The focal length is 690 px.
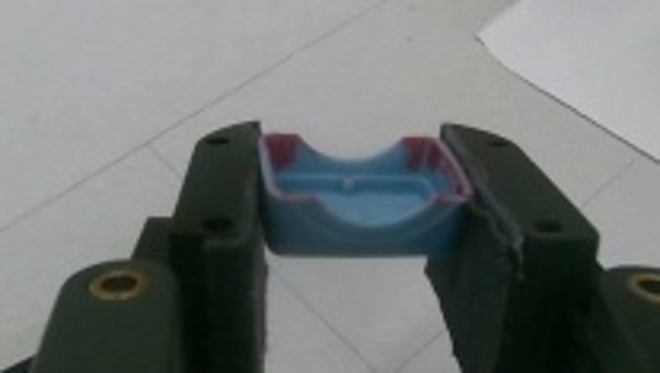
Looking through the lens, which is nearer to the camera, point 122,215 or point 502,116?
point 122,215

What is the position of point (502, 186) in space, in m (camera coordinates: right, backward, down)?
(0.022, -0.091, 0.000)

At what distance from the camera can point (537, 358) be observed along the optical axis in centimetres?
8.5

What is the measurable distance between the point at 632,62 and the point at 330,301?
0.119 m

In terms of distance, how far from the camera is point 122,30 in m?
0.219

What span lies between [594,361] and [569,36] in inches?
6.25

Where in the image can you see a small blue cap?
(365, 196)

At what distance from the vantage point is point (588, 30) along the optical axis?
0.217 m

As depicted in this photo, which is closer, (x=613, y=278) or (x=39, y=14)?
(x=613, y=278)

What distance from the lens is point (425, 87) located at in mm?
202

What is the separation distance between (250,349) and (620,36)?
177mm

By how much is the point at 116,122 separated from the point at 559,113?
12.3 cm

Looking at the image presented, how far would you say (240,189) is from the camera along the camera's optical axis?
0.090 metres

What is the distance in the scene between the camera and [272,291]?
15.9cm

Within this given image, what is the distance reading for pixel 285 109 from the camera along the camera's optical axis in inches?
7.74

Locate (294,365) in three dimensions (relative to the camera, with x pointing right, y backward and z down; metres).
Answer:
(-0.008, -0.147, 0.039)

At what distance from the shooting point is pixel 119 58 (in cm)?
21.0
